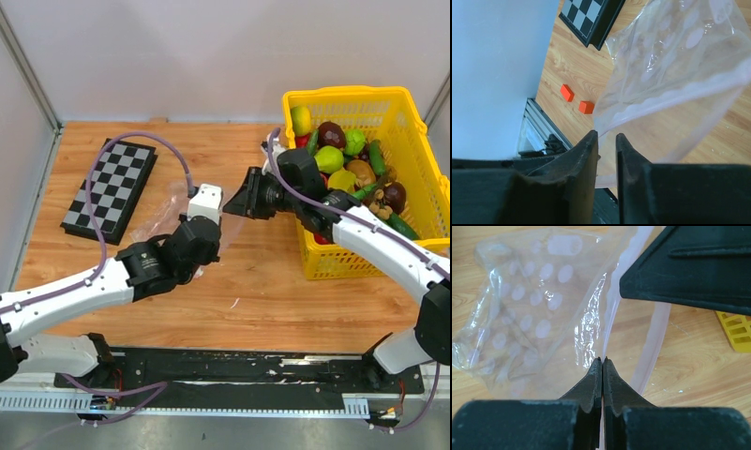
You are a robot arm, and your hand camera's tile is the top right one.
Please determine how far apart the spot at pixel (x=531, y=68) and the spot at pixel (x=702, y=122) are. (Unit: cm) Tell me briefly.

~59 centimeters

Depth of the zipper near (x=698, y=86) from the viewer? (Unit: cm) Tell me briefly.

I'd estimate 27 centimeters.

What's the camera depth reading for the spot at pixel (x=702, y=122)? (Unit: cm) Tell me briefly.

29 centimeters, roughly.

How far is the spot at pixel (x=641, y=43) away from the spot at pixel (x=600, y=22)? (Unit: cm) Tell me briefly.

About 11 centimeters, straight-line.

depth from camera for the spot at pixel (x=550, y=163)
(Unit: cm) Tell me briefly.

I'd say 9 centimeters.

